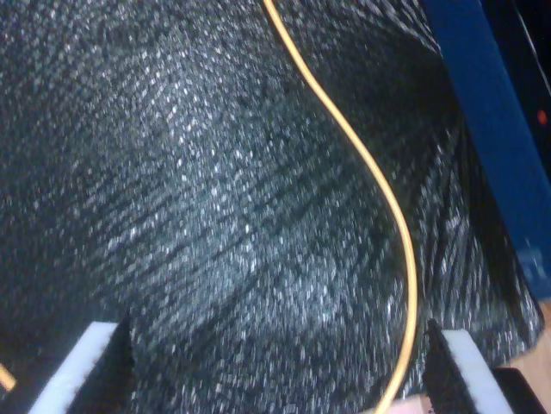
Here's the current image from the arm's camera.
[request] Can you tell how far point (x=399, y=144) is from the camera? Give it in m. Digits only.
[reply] 0.421
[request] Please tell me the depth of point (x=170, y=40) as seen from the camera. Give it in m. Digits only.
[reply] 0.432
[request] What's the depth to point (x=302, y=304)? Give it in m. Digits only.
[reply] 0.385
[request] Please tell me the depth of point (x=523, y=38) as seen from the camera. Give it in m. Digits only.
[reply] 0.462
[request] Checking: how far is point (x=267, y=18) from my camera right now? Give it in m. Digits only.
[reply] 0.443
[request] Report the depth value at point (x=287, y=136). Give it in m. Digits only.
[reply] 0.416
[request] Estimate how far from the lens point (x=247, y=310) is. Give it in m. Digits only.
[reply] 0.381
